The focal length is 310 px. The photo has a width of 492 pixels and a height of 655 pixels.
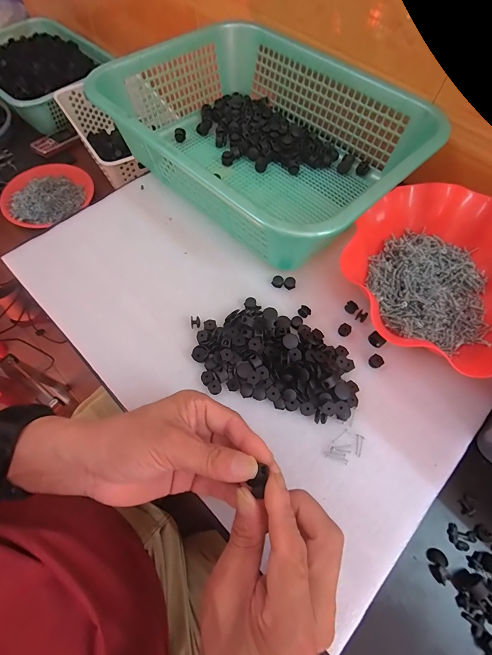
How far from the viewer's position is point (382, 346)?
1.122ft

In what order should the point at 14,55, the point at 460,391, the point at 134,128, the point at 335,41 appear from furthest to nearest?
the point at 14,55 > the point at 335,41 > the point at 134,128 > the point at 460,391

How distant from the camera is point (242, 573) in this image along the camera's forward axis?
194 mm

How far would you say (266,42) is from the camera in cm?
47.7

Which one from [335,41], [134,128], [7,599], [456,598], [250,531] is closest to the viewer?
[250,531]

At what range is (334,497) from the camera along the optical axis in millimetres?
278

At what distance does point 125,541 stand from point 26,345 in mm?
925

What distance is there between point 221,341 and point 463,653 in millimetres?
320

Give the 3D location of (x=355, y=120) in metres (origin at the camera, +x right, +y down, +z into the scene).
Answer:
(0.156, -0.296, 0.446)

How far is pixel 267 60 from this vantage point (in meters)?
0.49

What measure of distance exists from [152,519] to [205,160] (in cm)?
49.3

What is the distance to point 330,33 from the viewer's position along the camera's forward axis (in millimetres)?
414

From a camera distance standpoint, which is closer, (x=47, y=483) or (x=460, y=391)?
(x=47, y=483)

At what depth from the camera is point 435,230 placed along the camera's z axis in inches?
15.13

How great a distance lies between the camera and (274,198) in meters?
0.45

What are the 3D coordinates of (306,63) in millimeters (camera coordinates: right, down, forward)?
(87, -382, 452)

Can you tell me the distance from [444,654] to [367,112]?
582 millimetres

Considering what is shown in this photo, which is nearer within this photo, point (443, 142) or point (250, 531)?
point (250, 531)

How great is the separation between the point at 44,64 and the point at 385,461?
1.22 metres

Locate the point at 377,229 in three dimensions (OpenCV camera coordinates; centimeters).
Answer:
(16.2, -12.0, 38.6)

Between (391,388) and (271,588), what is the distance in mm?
220

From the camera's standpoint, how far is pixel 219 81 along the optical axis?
0.52 metres

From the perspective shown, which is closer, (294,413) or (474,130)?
(294,413)
